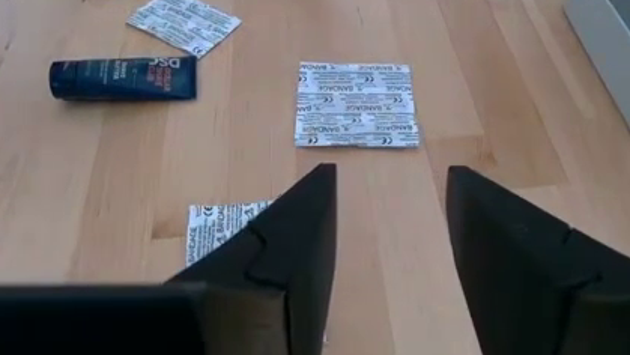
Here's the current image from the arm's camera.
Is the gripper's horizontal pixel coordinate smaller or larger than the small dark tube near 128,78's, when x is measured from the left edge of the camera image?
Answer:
larger
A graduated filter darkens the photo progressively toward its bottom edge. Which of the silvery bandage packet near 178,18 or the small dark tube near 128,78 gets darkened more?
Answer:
the small dark tube
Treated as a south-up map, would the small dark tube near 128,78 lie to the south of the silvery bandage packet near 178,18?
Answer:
no
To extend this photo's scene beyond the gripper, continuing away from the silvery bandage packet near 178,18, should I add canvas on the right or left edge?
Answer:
right
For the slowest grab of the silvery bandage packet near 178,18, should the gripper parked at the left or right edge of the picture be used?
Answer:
right
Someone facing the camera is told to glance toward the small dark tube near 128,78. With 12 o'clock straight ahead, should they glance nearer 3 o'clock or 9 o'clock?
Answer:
3 o'clock
